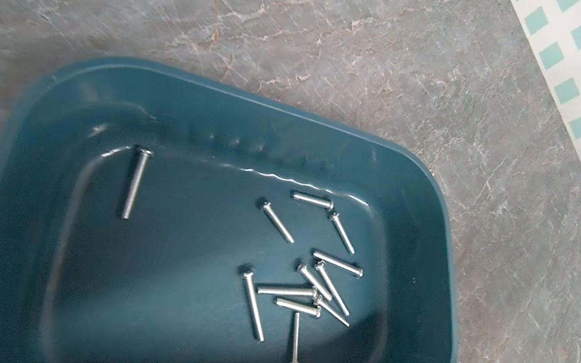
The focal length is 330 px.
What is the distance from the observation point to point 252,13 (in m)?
0.291

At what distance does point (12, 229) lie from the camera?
0.146 metres

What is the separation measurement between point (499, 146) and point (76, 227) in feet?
1.372

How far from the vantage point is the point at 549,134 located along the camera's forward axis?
0.433 metres

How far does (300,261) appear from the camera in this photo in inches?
9.27

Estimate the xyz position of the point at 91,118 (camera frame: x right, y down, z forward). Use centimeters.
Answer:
(-10.2, -2.9, 18.5)

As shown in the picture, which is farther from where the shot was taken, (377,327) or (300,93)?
(300,93)

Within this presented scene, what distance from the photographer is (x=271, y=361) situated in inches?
8.10

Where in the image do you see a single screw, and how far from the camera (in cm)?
(133,182), 20.8 cm

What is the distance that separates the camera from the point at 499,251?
1.074 ft

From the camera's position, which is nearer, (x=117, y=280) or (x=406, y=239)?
(x=117, y=280)

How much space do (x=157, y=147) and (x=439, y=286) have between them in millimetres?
203

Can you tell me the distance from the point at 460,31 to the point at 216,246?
393 mm

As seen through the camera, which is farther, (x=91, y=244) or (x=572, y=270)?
(x=572, y=270)

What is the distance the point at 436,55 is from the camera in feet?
1.246

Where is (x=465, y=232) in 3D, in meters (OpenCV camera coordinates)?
(0.176, 0.048, 0.315)

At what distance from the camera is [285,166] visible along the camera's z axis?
0.239 meters

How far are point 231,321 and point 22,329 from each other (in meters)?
0.101
